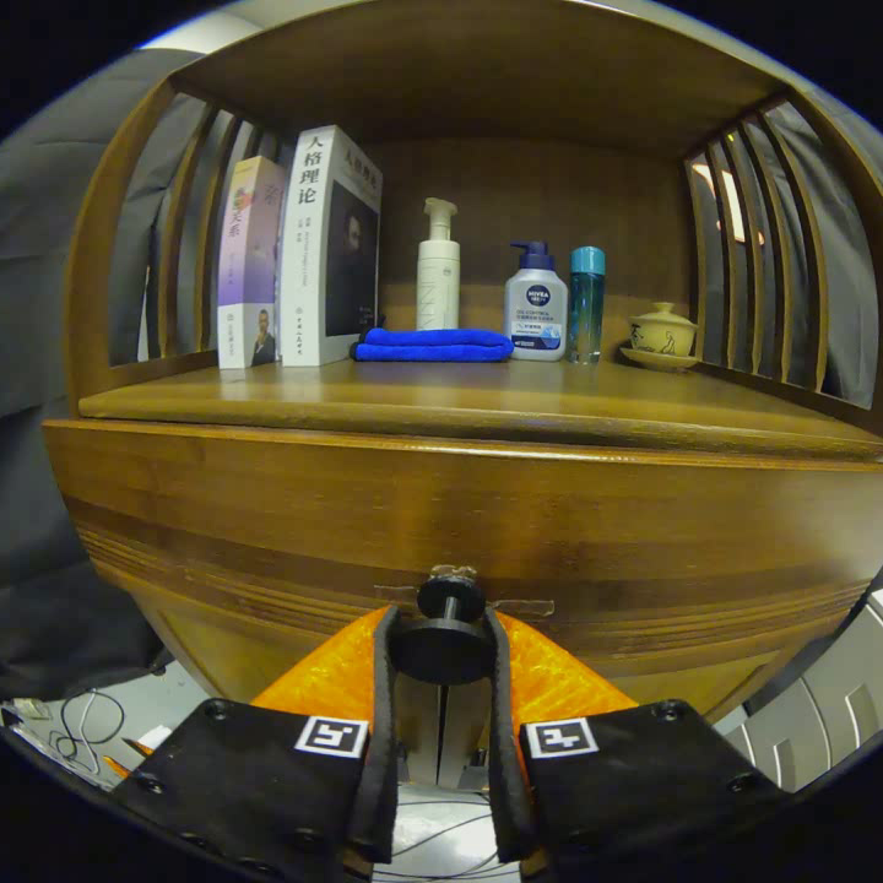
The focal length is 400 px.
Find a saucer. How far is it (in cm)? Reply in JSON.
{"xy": [657, 361], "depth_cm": 36.3}
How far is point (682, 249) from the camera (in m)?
0.393
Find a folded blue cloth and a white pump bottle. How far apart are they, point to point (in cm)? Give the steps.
Folded blue cloth: pixel (433, 345), depth ≈ 32.8 cm
White pump bottle: pixel (438, 267), depth ≈ 35.2 cm
Gap across the image ≈ 10.3 cm
Depth gap = 35.2 − 32.8 = 2.4 cm
Total distance = √(gap across the image² + depth gap²) = √(10.3² + 2.4²) = 10.6 cm
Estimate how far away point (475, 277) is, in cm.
44.7
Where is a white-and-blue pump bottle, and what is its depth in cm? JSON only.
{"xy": [536, 304], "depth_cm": 35.0}
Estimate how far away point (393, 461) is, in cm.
14.5
